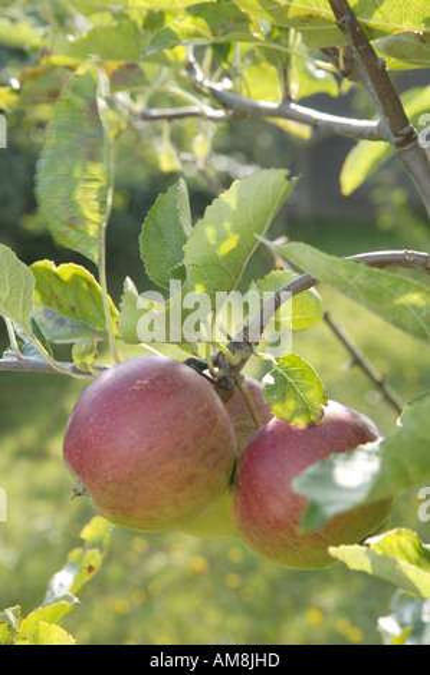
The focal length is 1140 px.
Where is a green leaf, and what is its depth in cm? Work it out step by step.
Location: (78, 165)
Edges: (75, 250), (82, 63)
Span in pixels = √((82 - 75)² + (250 - 63)²) = 187 px
True span ≈ 7.4 cm
Depth = focal length × true span / span in pixels = 1140 × 7.4 / 187 = 45.1 cm
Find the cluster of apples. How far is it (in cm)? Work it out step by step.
Location: (207, 460)
Edges: (69, 420), (386, 514)
Span in pixels = √((386 - 69)² + (514 - 420)²) = 331 px
True span ≈ 13.7 cm
Depth = focal length × true span / span in pixels = 1140 × 13.7 / 331 = 47.2 cm
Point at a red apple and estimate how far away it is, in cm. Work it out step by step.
Location: (150, 444)
Edges: (122, 362), (179, 526)
Span in pixels = √((179 - 122)² + (526 - 362)²) = 174 px
True span ≈ 7.1 cm
Depth = focal length × true span / span in pixels = 1140 × 7.1 / 174 = 46.5 cm
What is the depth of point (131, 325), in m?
0.448
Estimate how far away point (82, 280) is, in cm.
52.6
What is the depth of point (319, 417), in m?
0.478
